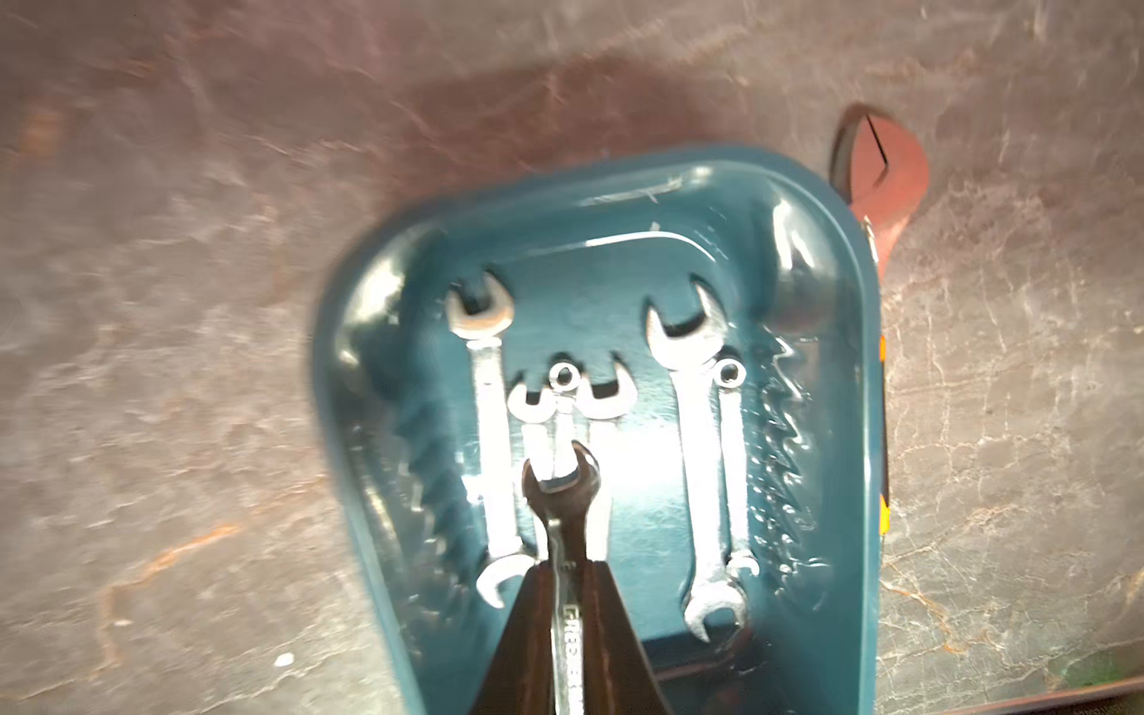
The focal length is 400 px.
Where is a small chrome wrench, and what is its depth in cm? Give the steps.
Pixel: (478, 329)
Edges: (479, 311), (510, 578)
Size in pixels = sqrt((510 - 479)**2 + (578 - 311)**2) = 269 px
Physical size ~ 12.3 cm
Distance from the camera = focal length * physical size / size in pixels = 400 * 12.3 / 269 = 18.3 cm
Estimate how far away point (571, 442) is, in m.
0.19
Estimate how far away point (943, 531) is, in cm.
21.4
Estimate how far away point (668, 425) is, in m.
0.19
